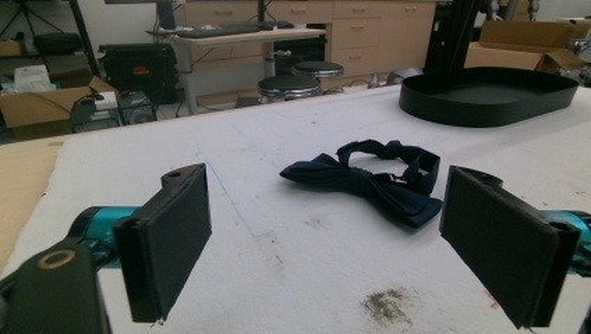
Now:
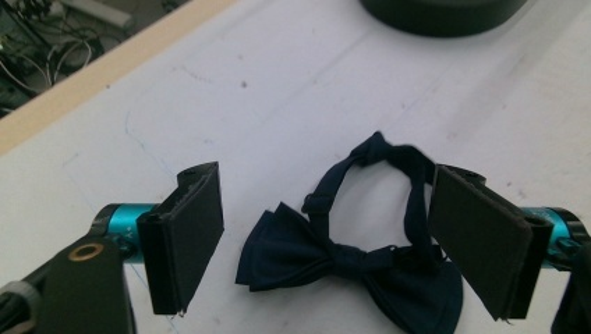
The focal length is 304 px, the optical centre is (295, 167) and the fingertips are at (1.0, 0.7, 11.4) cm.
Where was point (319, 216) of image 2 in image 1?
[344, 153]
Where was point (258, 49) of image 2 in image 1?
[328, 113]
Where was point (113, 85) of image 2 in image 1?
[232, 111]
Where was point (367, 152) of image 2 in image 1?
[384, 147]
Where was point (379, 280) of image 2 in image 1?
[379, 183]
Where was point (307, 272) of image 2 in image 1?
[328, 172]
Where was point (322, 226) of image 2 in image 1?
[344, 157]
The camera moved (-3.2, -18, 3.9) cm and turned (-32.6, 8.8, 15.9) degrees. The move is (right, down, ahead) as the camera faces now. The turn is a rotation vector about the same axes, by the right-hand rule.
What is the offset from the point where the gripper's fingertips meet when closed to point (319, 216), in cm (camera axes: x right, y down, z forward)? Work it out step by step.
Same point in image 1: (344, 153)
Lens distortion: small
Corrected for the turn = (344, 153) rotated by (32.6, -8.8, -15.9) degrees = (267, -54)
Parallax in y = -54 - 216 = -270 px
Pixels from centre = -54 - 167 = -221 px
Depth = (focal length * move down - pixels from centre * move ahead) / parallax = (304 * (-18) - (-221) * 3.9) / (-270) = (-5472 - (-861.9)) / (-270) = -4610.1 / (-270) = 17.1 cm
Right of the camera = (x - centre x) * depth / focal length = (319 - 295) * 17.1 / 304 = 1.4 cm
Down from the camera = (y - centre y) * depth / focal length = (216 - 167) * 17.1 / 304 = 2.8 cm
Offset = (right, down, depth) - fingertips = (1.4, 2.8, 17.1) - (1.0, 0.7, 11.4) = (0.4, 2.1, 5.7) cm
Between the fingers? no
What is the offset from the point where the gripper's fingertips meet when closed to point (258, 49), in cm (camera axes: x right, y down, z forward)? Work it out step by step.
Same point in image 1: (328, 113)
Lens distortion: small
Corrected for the turn = (328, 113) rotated by (32.6, -8.8, -15.9) degrees = (232, -114)
Parallax in y = -114 - 49 = -163 px
Pixels from centre = -114 - 167 = -281 px
Depth = (focal length * move down - pixels from centre * move ahead) / parallax = (304 * (-18) - (-281) * 3.9) / (-163) = (-5472 - (-1095.9)) / (-163) = -4376.1 / (-163) = 26.8 cm
Right of the camera = (x - centre x) * depth / focal length = (258 - 295) * 26.8 / 304 = -3.3 cm
Down from the camera = (y - centre y) * depth / focal length = (49 - 167) * 26.8 / 304 = -10.4 cm
Offset = (right, down, depth) - fingertips = (-3.3, -10.4, 26.8) - (1.0, 0.7, 11.4) = (-4.3, -11.1, 15.4) cm
Between the fingers? no
